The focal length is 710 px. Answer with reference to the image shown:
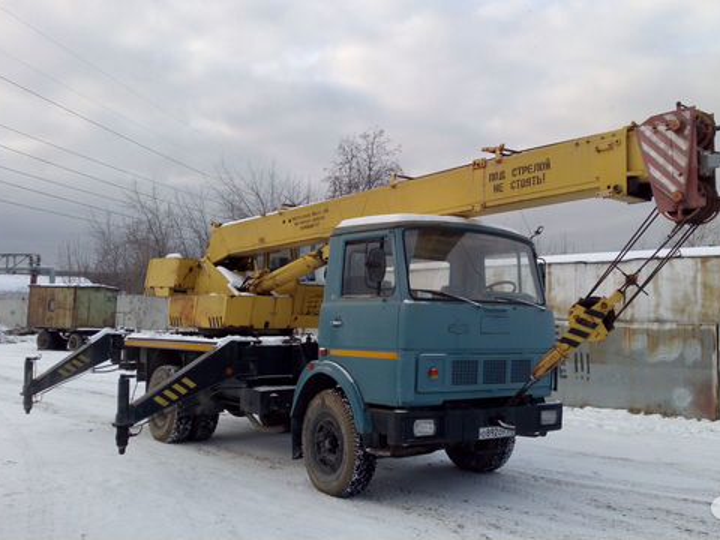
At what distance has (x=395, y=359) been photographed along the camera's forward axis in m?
6.27

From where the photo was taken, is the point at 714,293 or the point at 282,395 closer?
the point at 282,395

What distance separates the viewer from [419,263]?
22.1 feet

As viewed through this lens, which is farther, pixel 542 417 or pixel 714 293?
pixel 714 293

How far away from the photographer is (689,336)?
39.3 ft

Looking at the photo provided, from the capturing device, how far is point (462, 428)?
248 inches

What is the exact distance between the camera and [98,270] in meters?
57.3

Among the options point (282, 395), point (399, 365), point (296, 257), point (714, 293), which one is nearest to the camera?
point (399, 365)

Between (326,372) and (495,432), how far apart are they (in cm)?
173

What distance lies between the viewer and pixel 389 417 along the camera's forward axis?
620 cm

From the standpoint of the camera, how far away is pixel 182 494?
7088 millimetres

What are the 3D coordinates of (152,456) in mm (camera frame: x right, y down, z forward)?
(-2557, 2302, 8882)

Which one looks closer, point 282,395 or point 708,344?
point 282,395

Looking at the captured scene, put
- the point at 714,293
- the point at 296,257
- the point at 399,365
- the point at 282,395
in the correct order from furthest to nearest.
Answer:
the point at 714,293
the point at 296,257
the point at 282,395
the point at 399,365

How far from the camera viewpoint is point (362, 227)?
712 centimetres

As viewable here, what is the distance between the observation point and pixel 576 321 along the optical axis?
23.1ft

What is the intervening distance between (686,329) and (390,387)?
25.7 ft

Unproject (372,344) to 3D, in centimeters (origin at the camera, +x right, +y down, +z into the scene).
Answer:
(12, 69, 657)

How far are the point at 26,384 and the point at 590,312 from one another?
861cm

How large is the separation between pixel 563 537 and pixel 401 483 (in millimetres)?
2221

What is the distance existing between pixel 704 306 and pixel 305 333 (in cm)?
729

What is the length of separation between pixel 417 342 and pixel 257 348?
3.00m

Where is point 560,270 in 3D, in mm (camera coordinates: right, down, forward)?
(4102, 16, 14410)
